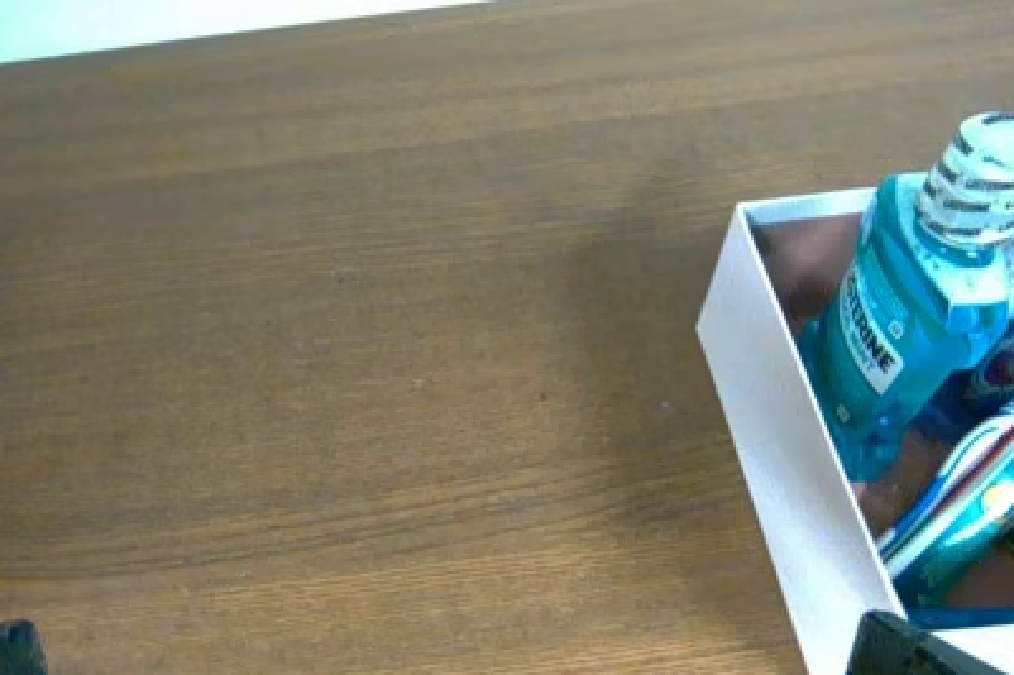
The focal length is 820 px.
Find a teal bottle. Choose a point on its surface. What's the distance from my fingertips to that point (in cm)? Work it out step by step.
Where the fingertips would meet: pixel (446, 661), depth ≈ 9.5 cm
Teal bottle: pixel (911, 327), depth ≈ 29.3 cm
Ahead = object depth - fingertip depth = 29.3 - 9.5 = 19.8 cm
Right of the fingertips ≈ 16.5 cm
Down from the fingertips ≈ -5.0 cm
Distance = √(ahead² + right² + down²) = √(19.8² + 16.5² + (-5.0)²) = 26.3 cm
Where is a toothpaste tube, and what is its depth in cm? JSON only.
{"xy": [934, 554], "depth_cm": 33.5}
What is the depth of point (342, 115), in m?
0.55
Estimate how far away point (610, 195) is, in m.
0.49
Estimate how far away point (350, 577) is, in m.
0.37
